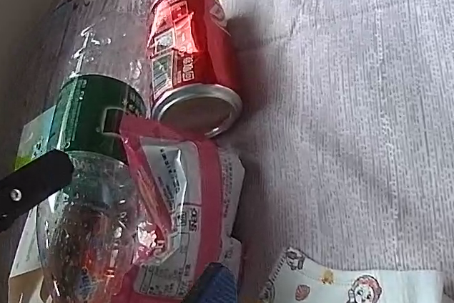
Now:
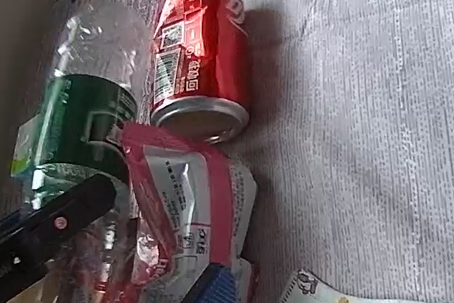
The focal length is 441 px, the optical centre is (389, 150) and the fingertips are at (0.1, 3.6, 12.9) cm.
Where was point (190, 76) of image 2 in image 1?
[185, 70]
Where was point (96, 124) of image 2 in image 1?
[109, 117]
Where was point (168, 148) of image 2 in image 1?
[162, 138]
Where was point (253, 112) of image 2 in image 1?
[245, 105]
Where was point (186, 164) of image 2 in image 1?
[179, 151]
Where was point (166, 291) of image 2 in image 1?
[162, 266]
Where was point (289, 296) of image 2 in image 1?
[279, 272]
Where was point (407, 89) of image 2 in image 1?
[387, 80]
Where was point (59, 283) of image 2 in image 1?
[61, 267]
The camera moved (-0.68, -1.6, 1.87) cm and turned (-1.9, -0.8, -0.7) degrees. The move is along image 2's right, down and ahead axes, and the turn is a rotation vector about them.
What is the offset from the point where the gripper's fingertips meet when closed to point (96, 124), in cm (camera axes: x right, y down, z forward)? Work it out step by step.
In image 1: (109, 117)
Lens distortion: too large to triangulate
Estimated depth ≈ 19.6 cm
Right of the camera ≈ -15.5 cm
Down from the camera ≈ -1.4 cm
Offset = (right, down, depth) - fingertips = (-15.5, -1.4, 19.6) - (0.1, 3.6, 12.9) = (-15.6, -5.0, 6.7) cm
Between the fingers? no
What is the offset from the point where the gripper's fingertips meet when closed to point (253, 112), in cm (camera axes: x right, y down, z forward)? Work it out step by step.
In image 1: (245, 105)
Lens distortion: small
Without the rotation = (245, 105) rotated by (1.9, 0.8, 0.7) degrees = (252, 89)
Shift in y = 89 - 112 = -23 px
Pixels from centre = 89 - 150 = -61 px
Depth = (focal length * move down - pixels from centre * move ahead) / shift = (441 * (-1.6) - (-61) * 1.87) / (-23) = (-705.6 - (-114.07)) / (-23) = -591.53 / (-23) = 25.7 cm
Right of the camera ≈ -8.2 cm
Down from the camera ≈ -2.3 cm
Offset = (right, down, depth) - fingertips = (-8.2, -2.3, 25.7) - (0.1, 3.6, 12.9) = (-8.3, -5.9, 12.8) cm
Between the fingers? no
